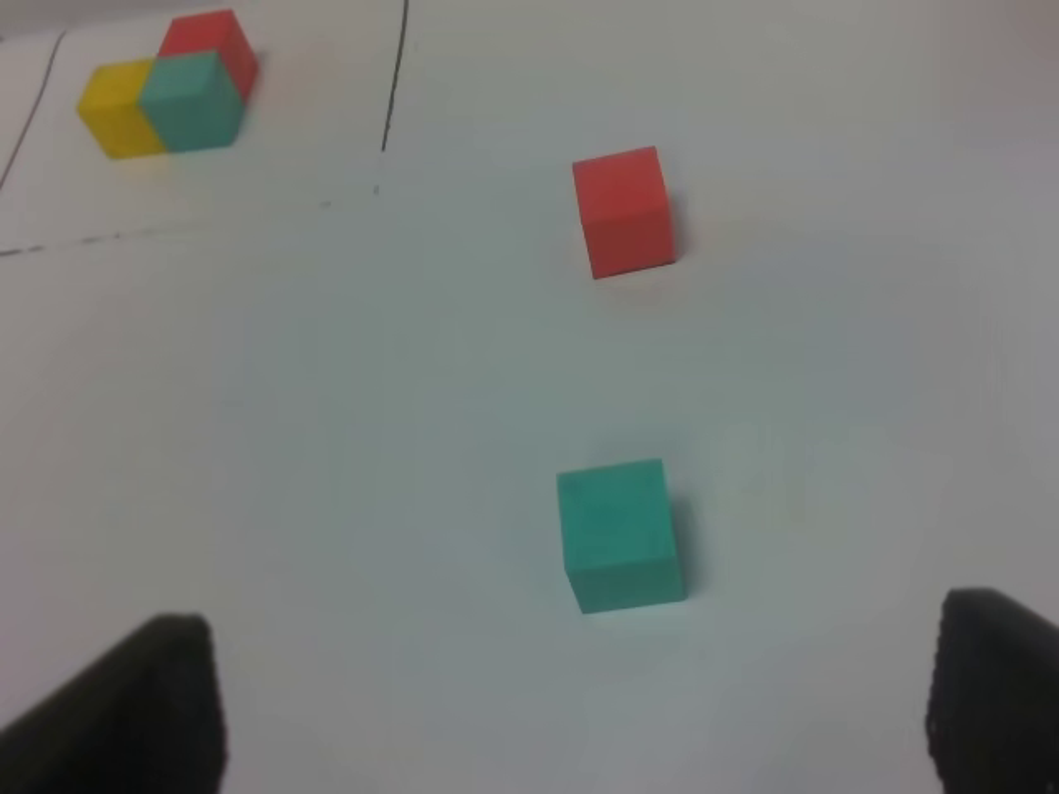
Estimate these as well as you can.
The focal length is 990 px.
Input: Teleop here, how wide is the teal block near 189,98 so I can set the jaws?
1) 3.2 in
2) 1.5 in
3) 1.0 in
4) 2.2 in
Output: 4
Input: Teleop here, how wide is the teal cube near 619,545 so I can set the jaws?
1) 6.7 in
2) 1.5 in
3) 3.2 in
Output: 2
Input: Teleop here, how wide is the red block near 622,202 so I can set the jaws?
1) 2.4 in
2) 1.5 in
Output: 2
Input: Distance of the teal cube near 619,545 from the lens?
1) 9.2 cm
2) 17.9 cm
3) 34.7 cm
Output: 3
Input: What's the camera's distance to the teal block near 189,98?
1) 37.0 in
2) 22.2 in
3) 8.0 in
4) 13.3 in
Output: 2
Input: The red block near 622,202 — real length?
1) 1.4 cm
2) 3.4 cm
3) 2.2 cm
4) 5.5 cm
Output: 4
